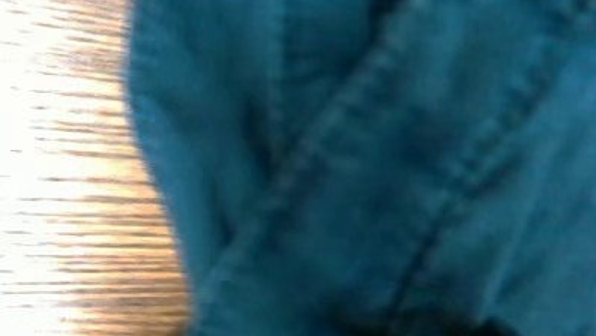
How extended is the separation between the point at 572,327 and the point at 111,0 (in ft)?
0.417

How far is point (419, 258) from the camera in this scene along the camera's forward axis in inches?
4.14

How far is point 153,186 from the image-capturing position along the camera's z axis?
3.68 inches

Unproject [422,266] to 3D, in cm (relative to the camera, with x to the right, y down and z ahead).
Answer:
(2.8, 2.2, 10.5)

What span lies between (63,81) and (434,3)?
72 mm

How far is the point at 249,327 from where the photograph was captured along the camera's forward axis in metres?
0.099

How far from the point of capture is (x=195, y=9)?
91mm

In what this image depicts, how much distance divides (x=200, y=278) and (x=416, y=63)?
61mm

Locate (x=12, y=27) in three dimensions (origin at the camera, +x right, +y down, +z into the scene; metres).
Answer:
(-0.046, -0.023, 0.084)

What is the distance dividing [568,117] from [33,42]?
11.1 centimetres

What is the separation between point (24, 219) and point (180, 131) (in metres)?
0.030

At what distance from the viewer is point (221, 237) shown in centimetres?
9.6

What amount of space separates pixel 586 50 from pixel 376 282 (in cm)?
7.4

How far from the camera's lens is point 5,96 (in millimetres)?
86

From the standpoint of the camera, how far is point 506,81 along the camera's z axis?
10.4 cm

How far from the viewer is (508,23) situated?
10.3cm

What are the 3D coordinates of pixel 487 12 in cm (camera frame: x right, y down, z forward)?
(4.1, -3.4, 10.2)

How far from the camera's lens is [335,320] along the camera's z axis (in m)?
0.102
